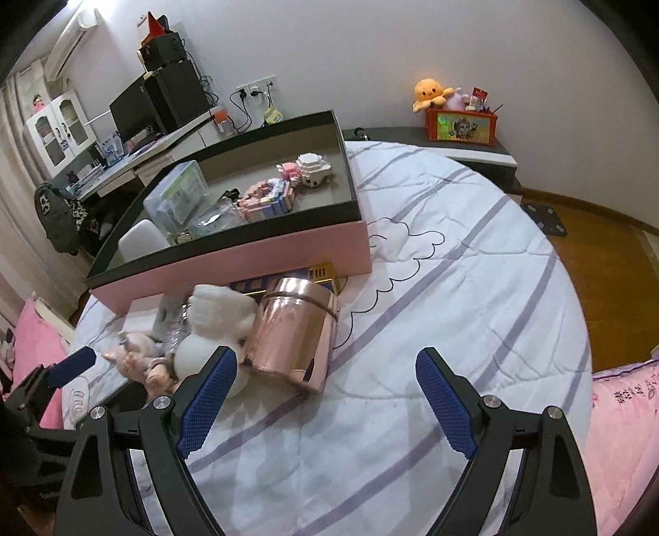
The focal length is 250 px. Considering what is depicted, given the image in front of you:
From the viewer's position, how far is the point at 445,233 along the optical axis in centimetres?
17.9

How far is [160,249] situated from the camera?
21.2 centimetres

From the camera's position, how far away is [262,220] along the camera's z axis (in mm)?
141

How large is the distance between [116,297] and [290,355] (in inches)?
8.14

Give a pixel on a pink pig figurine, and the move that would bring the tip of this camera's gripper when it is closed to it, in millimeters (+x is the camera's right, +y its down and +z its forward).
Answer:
(140, 354), offset (-128, 13, 7)

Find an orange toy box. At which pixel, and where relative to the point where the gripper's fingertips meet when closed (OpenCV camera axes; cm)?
(461, 127), offset (58.9, -70.9, 70.3)

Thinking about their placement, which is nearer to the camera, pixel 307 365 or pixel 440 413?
pixel 440 413

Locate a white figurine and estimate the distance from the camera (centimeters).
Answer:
[214, 321], 12.8 centimeters

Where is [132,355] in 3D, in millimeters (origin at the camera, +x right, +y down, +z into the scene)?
(-130, 49, 130)

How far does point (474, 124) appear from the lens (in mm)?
796

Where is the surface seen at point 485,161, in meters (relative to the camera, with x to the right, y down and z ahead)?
(0.642, -0.484, 0.783)

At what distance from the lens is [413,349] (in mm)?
133

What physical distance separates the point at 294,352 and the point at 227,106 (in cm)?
155.2

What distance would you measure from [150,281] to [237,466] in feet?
0.507

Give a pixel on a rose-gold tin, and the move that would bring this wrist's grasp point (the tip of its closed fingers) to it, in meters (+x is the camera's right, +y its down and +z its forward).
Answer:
(294, 333), offset (-0.015, -0.013, -0.012)

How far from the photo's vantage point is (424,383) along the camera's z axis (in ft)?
0.327

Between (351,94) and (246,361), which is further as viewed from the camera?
(351,94)

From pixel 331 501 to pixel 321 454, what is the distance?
27 millimetres

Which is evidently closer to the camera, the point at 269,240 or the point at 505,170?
the point at 269,240

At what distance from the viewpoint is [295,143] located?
12.05 inches

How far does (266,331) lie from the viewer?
0.396 ft
